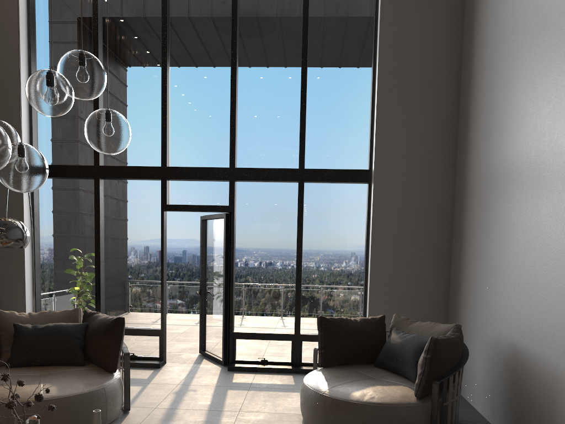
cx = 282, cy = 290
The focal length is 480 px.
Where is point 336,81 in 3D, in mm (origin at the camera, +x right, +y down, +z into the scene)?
(658, -2550, 5904)

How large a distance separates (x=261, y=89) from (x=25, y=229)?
3572 millimetres

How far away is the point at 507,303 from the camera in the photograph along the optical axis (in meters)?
4.10

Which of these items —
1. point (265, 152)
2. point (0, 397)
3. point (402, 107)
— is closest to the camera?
point (0, 397)

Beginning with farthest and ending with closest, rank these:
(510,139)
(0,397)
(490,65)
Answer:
1. (490,65)
2. (510,139)
3. (0,397)

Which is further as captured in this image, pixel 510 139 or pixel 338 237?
pixel 338 237

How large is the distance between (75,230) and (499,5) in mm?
5336

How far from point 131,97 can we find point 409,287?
4.18 meters

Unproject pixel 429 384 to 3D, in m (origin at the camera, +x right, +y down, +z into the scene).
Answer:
(1.14, 0.73, 3.75)

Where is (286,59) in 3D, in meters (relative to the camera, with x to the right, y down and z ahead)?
(0.05, -2.83, 5.92)

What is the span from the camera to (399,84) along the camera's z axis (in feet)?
18.4

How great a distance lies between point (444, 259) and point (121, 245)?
4.04 metres

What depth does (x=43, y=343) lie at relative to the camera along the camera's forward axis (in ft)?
14.4

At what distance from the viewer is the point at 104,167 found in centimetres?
605

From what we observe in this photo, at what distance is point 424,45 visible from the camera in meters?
5.56

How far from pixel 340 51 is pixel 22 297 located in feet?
16.3

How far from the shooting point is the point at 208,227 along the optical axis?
668cm

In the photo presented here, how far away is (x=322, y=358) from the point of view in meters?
4.68

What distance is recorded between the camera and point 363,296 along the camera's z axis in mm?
6099

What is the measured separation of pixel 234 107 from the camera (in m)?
5.89

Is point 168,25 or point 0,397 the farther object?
point 168,25

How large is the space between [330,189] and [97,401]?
3.67 metres

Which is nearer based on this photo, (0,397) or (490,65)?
(0,397)
